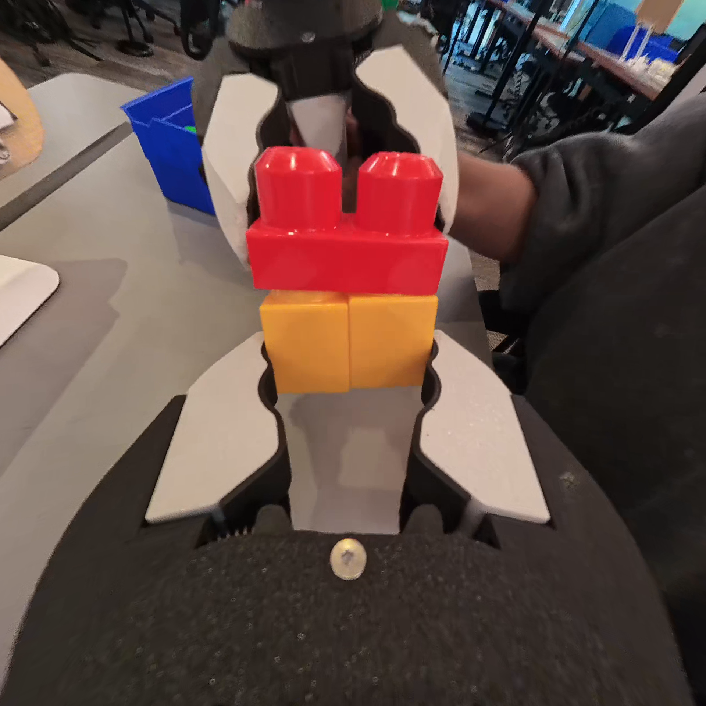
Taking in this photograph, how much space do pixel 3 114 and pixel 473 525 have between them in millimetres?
380

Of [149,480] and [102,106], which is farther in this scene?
[102,106]

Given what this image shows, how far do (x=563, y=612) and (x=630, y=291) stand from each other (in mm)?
344

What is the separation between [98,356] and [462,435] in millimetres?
325

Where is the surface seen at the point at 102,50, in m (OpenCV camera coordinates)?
(-1.866, -2.249, 2.205)

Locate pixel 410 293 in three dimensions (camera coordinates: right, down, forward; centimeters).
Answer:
(2.0, -2.1, 10.2)

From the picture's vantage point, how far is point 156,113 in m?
0.366

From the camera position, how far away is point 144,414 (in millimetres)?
252

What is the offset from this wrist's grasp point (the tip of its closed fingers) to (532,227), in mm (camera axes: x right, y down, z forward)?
(194, -126, 176)

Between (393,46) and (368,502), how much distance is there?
0.949ft

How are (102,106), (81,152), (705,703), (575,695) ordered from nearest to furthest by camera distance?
1. (575,695)
2. (705,703)
3. (81,152)
4. (102,106)

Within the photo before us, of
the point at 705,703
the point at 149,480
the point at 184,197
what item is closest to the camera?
the point at 149,480

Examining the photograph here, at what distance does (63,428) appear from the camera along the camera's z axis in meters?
0.233

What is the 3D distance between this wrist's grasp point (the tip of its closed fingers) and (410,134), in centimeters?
8.2

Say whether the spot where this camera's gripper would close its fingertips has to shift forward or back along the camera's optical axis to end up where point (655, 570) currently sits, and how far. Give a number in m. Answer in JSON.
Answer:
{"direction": "forward", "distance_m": 0.091}

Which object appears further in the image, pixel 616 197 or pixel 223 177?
pixel 616 197

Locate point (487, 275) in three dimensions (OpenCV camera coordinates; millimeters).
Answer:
(776, -448, 1706)

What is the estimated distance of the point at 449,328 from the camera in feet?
1.288

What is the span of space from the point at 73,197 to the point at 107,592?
1.661 ft

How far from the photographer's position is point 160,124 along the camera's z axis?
0.319 m

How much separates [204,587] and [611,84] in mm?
2808

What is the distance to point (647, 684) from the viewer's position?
0.040 meters

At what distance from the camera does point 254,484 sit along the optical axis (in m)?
0.065

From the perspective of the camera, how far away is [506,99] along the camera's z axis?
367.8cm

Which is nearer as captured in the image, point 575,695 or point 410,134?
point 575,695

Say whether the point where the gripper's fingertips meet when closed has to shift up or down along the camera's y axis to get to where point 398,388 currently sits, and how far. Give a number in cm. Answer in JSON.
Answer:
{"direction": "down", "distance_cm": 4.9}

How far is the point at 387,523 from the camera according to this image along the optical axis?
247 millimetres
